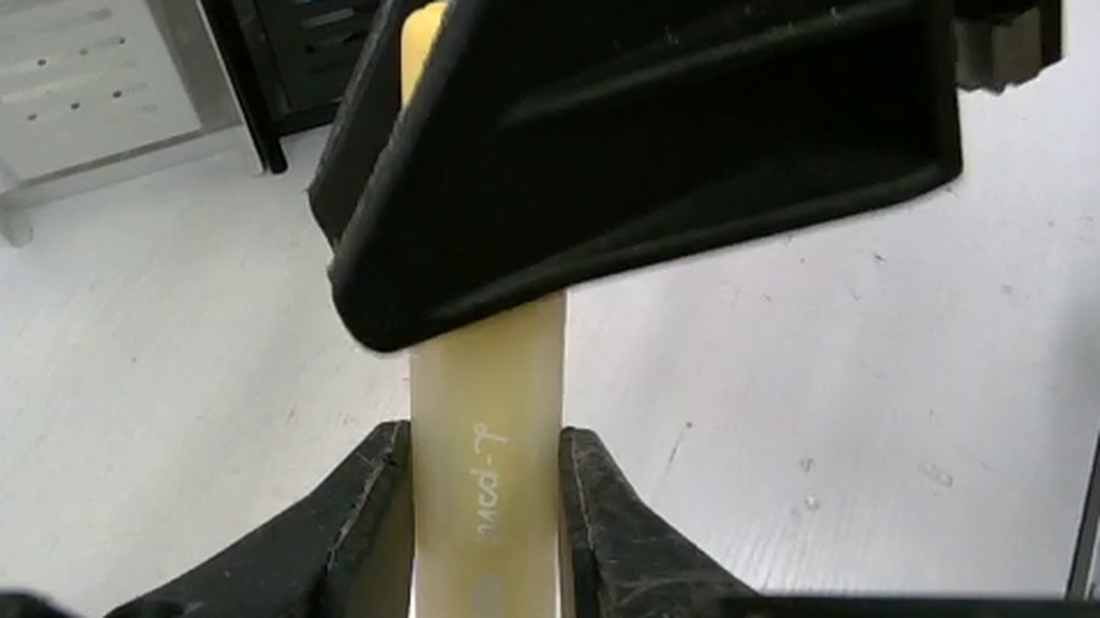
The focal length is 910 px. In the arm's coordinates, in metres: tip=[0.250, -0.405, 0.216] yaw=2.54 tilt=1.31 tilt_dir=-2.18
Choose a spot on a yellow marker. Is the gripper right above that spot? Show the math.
Yellow marker: pixel (490, 379)
Where the gripper would land: (489, 449)
Gap right in the picture ≈ 0.001 m
Gap up in the picture ≈ 0.003 m
Picture right, in the arm's axes = (cos(yaw), sin(yaw)) = (cos(2.54), sin(2.54)) = (-0.824, 0.566)
Picture up, in the arm's axes = (-sin(yaw), cos(yaw)) = (-0.566, -0.824)
Move = gap right × picture right + gap up × picture up = 0.001 × (-0.824, 0.566) + 0.003 × (-0.566, -0.824) = (-0.003, -0.002) m
Goal = tip + move = (0.250, -0.405) + (-0.003, -0.002) = (0.247, -0.407) m
Distance to move = √((-0.003)² + (-0.002)²) = 0.004 m
Lined up (within 0.02 m)? 0.004 < 0.02, so yes
